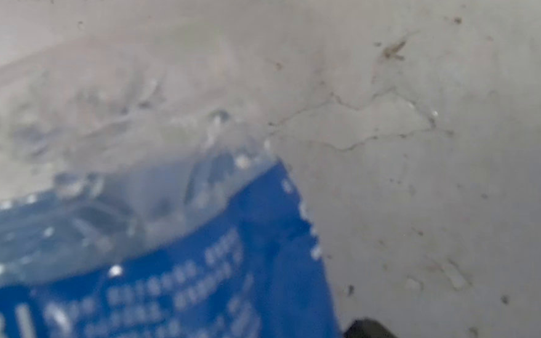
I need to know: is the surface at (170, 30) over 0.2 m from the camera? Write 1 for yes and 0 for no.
0
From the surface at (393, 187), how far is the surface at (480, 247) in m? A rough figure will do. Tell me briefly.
The distance separating the surface at (393, 187) and the surface at (480, 247) is roughly 0.02 m.
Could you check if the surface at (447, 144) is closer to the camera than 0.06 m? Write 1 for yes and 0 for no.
0
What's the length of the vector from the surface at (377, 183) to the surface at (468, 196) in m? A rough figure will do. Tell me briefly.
The distance from the surface at (377, 183) to the surface at (468, 196) is 0.02 m.
